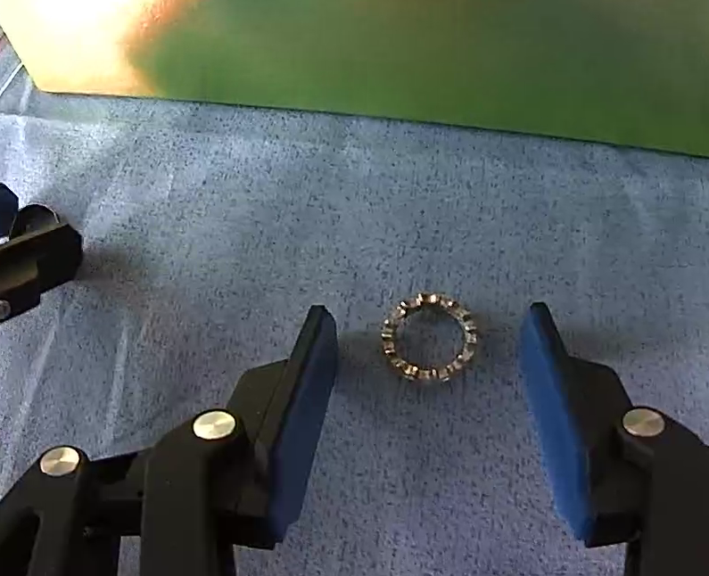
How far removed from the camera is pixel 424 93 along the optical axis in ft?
0.483

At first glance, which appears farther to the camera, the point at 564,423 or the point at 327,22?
the point at 327,22

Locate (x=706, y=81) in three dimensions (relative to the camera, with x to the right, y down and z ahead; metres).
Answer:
(0.092, -0.051, 0.115)

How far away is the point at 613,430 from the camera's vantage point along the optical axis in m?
0.078

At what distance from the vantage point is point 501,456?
117 mm

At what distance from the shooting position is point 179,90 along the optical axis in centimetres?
17.1

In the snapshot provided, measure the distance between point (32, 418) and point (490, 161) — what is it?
5.99 inches

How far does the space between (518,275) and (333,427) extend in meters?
0.060

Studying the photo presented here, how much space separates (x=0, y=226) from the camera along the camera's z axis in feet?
0.519

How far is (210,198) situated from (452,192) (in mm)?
71

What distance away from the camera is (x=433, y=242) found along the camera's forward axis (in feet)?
0.470

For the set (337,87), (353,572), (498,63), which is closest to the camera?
(353,572)

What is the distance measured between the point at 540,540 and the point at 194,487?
7.6 cm

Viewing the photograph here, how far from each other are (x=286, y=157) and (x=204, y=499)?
4.50 inches

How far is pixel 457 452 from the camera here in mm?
119

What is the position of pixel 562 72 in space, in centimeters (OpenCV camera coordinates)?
(5.4, -5.5, 12.7)

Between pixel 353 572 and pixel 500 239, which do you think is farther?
pixel 500 239

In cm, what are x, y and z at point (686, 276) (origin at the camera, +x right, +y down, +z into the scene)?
(8.7, 0.0, 12.7)

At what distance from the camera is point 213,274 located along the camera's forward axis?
148 millimetres

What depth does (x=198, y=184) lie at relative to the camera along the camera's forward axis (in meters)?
0.162

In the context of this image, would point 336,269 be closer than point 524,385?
No

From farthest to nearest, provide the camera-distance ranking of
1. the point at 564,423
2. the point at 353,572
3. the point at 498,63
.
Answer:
the point at 498,63 → the point at 353,572 → the point at 564,423
